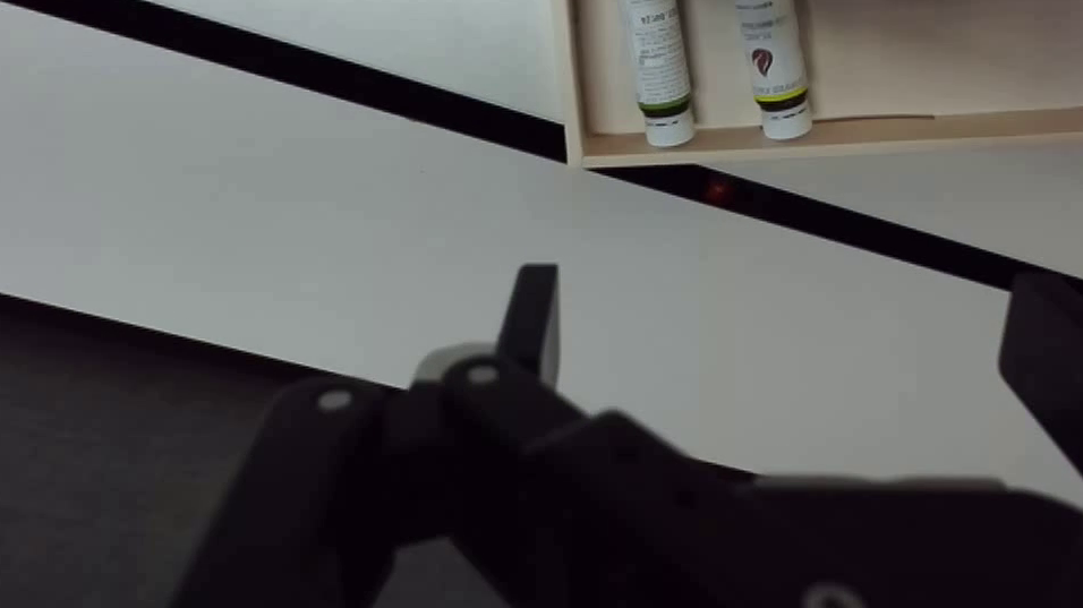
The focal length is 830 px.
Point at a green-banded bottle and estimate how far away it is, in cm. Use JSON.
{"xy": [654, 44], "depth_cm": 34.3}
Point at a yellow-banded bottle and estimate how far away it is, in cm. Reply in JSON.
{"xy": [767, 37], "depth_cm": 34.4}
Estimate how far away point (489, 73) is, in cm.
37.3
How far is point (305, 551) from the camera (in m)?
0.08
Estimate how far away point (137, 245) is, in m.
0.41
